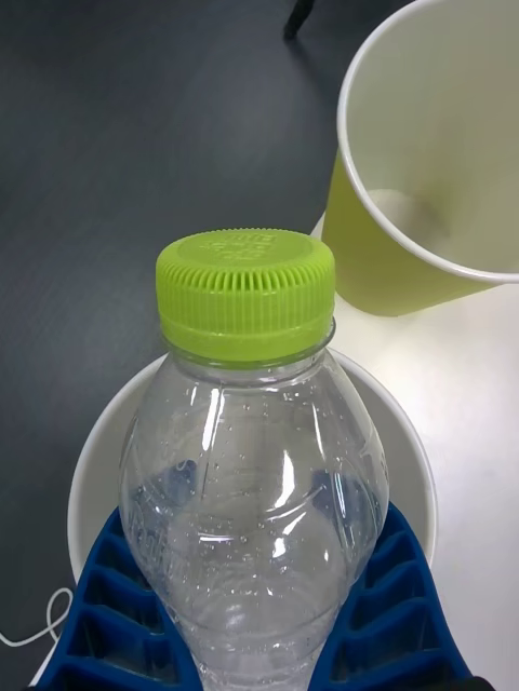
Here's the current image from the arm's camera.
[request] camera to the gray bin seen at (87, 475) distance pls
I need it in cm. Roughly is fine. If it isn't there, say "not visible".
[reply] 24 cm
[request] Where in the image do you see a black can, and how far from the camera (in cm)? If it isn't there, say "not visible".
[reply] not visible
